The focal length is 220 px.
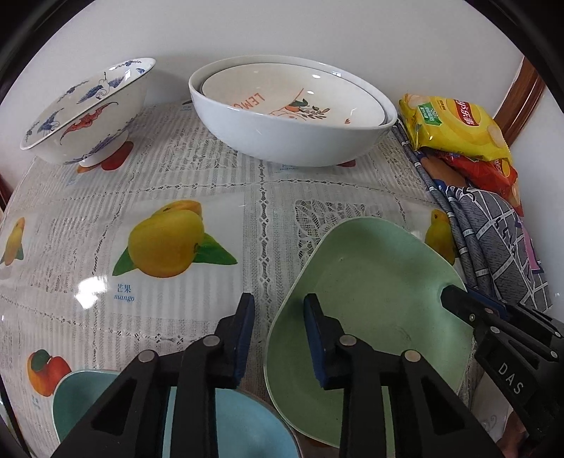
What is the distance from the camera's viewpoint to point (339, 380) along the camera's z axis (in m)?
0.064

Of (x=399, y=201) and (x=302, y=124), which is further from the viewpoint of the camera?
(x=399, y=201)

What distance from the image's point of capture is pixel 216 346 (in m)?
0.073

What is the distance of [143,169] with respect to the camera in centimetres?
16.8

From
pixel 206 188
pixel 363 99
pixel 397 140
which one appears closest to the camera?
pixel 206 188

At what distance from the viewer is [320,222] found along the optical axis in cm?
16.0

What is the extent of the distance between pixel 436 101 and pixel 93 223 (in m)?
0.429

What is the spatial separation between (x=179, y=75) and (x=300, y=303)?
32.3cm

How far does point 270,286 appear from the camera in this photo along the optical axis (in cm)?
13.5

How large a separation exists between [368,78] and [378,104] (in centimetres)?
14.2

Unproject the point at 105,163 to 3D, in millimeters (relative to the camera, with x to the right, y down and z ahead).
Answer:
(-189, -90, 168)

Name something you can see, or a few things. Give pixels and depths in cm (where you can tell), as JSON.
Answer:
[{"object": "blue plate", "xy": [243, 426]}, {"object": "green plate", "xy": [381, 292], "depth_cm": 14.0}, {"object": "blue-and-white footed bowl", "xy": [85, 113]}, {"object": "fruit-print tablecloth", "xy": [176, 183], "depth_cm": 16.3}]

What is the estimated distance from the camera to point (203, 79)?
15.4 centimetres

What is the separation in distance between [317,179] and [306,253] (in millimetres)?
71

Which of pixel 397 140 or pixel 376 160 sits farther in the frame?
pixel 397 140

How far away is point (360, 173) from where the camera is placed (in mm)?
200

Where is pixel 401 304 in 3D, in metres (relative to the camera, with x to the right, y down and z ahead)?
(0.091, 0.044, 0.139)

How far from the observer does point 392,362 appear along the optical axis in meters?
0.066
